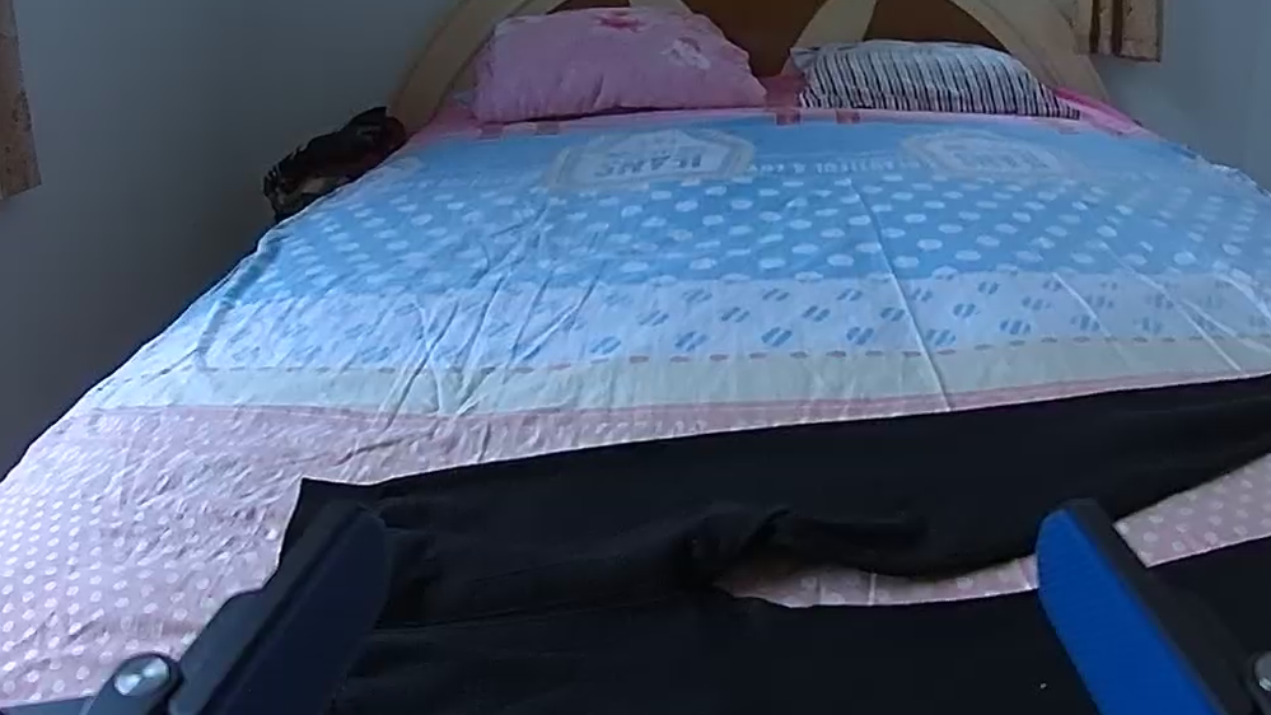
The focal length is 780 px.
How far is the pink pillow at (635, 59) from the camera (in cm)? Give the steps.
Real size ≈ 57.1 cm
Edges: (476, 70), (743, 52)
Size in pixels = √((743 - 476)² + (70 - 52)²) = 268 px
Distance = focal length · real size / size in pixels = 780 · 57.1 / 268 = 166.2 cm
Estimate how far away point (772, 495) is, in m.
0.476
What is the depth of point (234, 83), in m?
1.845
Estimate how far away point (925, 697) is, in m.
0.321
